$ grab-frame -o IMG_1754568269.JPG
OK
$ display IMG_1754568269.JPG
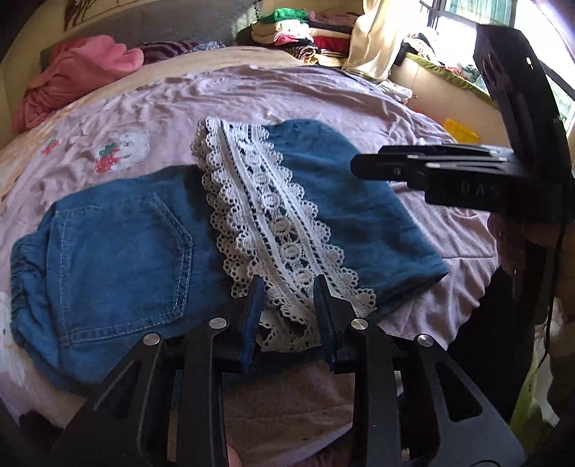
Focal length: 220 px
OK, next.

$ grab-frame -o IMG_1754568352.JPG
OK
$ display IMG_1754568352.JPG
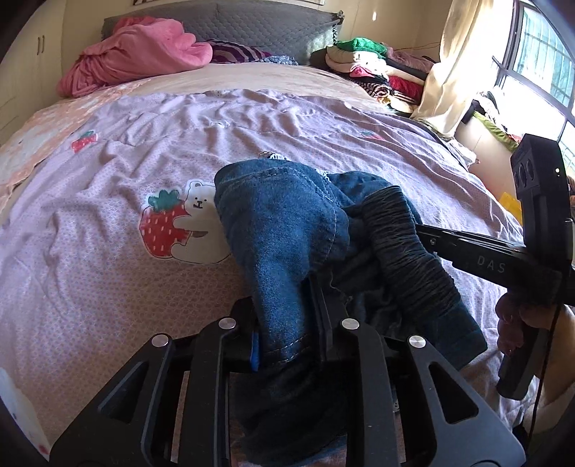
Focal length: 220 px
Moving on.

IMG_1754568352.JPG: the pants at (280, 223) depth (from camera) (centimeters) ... 10.8
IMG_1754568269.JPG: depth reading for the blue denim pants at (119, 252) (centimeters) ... 11.6
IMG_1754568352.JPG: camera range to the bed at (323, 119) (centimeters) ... 43.3
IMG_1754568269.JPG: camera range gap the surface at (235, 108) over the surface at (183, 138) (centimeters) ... 6.8
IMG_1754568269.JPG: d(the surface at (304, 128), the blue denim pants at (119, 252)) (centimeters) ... 21.5
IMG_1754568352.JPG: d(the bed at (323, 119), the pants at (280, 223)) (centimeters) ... 41.0
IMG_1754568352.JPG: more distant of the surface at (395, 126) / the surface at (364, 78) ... surface at (364, 78)
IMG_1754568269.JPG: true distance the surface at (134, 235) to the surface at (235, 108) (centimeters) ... 27.4
